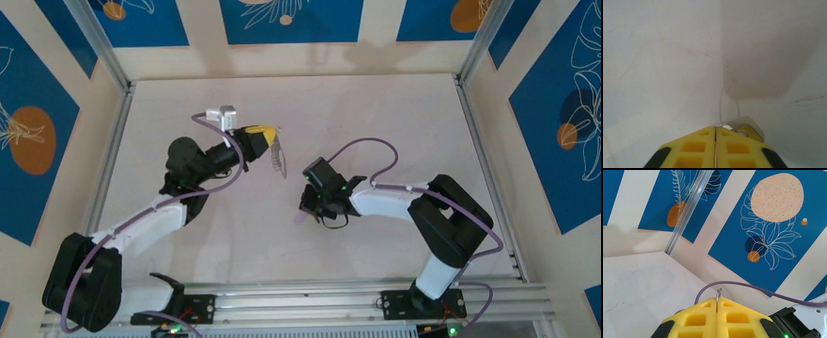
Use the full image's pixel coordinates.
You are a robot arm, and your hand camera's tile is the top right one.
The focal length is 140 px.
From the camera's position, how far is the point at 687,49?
0.342 ft

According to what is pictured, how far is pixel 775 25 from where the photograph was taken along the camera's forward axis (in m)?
0.07

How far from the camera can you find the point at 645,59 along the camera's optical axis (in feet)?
0.42

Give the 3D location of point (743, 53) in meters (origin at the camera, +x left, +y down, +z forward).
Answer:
(-0.018, -0.019, 0.085)

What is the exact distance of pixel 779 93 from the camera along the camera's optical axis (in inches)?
3.15

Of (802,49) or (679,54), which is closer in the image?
(802,49)

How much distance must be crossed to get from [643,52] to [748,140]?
11.8cm

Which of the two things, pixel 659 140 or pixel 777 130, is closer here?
pixel 777 130

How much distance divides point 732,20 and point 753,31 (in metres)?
0.01

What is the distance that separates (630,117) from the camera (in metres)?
0.16

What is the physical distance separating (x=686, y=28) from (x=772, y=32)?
60 mm

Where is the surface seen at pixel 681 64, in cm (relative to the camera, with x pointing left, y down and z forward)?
(2.6, -1.6, 11.0)

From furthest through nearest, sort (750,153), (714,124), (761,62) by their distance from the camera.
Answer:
(714,124) → (761,62) → (750,153)

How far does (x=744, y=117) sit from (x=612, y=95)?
0.559 ft

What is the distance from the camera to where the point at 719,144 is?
0.07 m

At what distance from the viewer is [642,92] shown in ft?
0.47

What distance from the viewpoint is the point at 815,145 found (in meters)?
0.08
